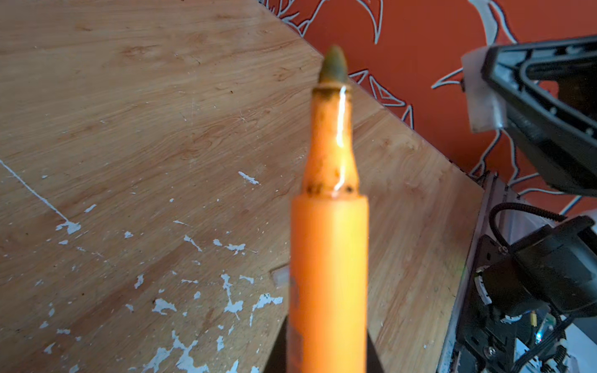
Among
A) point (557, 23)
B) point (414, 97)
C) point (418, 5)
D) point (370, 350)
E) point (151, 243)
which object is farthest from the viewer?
point (414, 97)

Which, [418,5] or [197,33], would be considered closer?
[197,33]

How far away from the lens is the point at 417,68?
0.604m

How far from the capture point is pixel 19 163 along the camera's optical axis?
11.16 inches

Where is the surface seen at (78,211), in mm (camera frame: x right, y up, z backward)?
(-203, -21, -277)

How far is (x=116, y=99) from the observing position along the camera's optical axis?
364 millimetres

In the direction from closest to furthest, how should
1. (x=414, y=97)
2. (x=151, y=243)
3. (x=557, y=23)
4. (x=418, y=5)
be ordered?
(x=151, y=243) < (x=557, y=23) < (x=418, y=5) < (x=414, y=97)

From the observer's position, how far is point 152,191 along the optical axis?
0.313 meters

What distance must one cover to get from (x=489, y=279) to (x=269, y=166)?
0.326m

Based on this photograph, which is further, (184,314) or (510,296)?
(510,296)

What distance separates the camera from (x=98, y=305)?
0.243 metres

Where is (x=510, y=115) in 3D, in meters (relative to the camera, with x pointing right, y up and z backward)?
(0.105, 0.033, -0.131)

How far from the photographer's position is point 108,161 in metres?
0.315

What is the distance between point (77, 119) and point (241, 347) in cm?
29.2

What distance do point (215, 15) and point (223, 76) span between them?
19.5 cm

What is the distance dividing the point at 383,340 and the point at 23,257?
13.02 inches

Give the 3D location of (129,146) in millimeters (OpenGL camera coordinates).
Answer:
(-192, 44, -334)

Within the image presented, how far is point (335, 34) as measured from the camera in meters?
0.682

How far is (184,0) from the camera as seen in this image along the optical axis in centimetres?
56.2

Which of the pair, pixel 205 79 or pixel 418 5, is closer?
pixel 205 79

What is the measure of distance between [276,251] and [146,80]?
0.291 metres

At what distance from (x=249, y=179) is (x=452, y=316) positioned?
0.989 feet

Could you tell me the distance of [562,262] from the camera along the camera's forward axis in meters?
0.281
